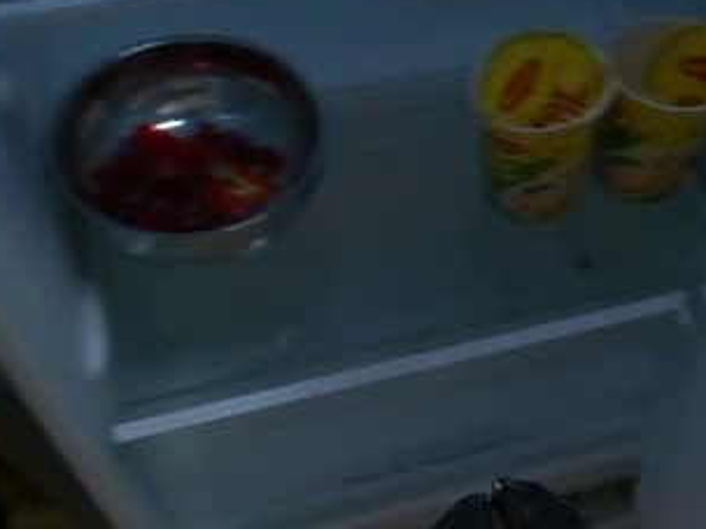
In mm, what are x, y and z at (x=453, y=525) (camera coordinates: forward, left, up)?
(92, -10, -26)

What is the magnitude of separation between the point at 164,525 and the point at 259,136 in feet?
1.06

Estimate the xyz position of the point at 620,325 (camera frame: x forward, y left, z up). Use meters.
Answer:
(0.590, -0.171, -0.039)

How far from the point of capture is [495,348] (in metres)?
0.59

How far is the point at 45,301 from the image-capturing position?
1.819 ft

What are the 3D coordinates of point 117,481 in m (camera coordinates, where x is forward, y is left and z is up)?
(0.639, 0.158, -0.147)

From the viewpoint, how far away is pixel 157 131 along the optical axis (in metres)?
0.62

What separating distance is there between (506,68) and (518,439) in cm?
27.2

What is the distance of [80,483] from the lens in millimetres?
622

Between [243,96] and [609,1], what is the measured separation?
301 mm

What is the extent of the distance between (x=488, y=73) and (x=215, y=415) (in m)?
0.29

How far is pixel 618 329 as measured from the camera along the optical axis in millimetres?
596

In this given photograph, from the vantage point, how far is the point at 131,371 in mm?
668

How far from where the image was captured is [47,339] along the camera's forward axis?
54.4 centimetres

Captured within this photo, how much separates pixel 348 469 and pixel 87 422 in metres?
0.22

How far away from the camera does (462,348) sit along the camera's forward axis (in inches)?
23.52

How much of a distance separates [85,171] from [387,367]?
0.731ft

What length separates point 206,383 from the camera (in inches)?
25.74
